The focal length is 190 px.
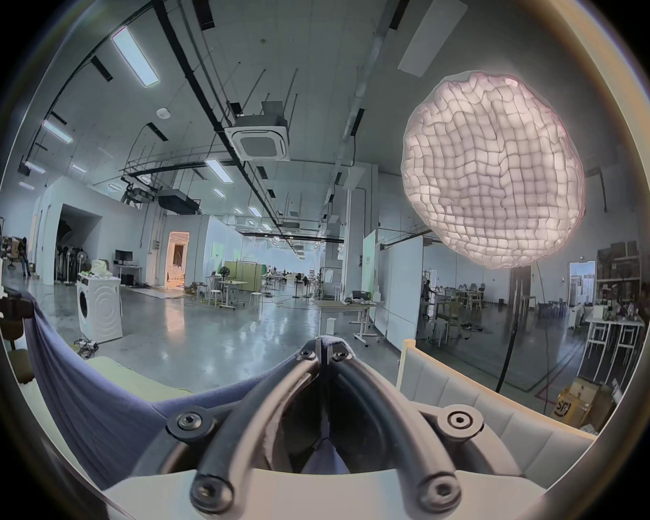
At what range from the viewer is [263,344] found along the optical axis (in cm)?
294.8

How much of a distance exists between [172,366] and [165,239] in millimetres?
5641

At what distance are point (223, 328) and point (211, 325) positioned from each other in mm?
294

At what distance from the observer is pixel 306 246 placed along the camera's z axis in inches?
253.08

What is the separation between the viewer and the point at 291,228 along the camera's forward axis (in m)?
6.372

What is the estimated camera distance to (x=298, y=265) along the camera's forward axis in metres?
6.529

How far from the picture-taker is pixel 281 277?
6.301m

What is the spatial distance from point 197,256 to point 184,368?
15.890ft

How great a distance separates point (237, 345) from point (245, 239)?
433.0cm

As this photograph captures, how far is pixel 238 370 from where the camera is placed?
1959mm

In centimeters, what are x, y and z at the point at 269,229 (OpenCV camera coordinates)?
(-195.5, -108.6, 654.2)

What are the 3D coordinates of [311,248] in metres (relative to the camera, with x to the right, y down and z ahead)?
(-0.466, -0.377, 6.455)

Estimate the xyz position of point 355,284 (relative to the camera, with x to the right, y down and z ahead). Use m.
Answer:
(0.660, 0.528, 4.056)

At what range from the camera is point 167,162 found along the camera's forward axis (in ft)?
11.812

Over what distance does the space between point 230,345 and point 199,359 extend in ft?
2.290

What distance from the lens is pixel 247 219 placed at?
20.801ft

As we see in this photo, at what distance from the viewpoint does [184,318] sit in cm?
328.1

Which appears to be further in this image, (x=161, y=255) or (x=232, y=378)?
(x=161, y=255)

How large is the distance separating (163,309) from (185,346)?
2126mm
